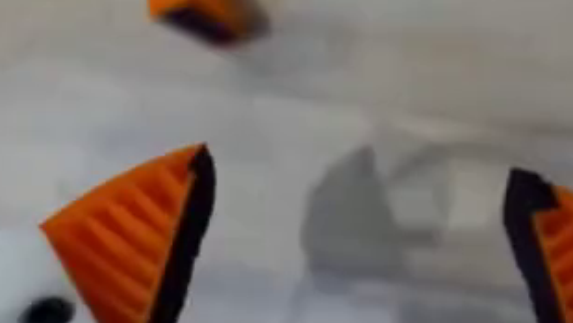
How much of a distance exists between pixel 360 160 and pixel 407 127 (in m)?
0.030

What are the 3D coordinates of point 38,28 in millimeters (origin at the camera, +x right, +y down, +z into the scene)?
(-140, -75, 397)

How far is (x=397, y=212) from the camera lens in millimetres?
350

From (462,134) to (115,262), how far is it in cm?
22.0

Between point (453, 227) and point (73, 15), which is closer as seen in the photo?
point (453, 227)

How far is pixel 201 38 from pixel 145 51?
0.155 ft

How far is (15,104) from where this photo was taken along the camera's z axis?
1.310ft

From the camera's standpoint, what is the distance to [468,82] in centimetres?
34.3

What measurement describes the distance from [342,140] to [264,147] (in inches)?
1.66

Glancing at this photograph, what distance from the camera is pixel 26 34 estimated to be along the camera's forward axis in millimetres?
399

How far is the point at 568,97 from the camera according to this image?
1.087 ft

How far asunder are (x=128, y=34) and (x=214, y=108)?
0.213 ft

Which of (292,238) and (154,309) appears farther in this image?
(292,238)

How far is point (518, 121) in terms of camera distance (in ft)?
1.104

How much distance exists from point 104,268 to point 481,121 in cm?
22.7

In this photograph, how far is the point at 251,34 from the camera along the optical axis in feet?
1.212

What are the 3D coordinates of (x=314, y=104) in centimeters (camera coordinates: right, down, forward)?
(1.5, -3.0, 36.1)

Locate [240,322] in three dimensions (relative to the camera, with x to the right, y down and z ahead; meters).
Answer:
(-0.024, 0.085, 0.369)

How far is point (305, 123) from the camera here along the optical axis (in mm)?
362

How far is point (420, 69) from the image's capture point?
1.143 ft

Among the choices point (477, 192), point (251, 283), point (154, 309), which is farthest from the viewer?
point (251, 283)

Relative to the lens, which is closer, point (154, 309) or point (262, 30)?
point (154, 309)

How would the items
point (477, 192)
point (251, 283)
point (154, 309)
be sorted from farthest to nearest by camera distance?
point (251, 283)
point (477, 192)
point (154, 309)
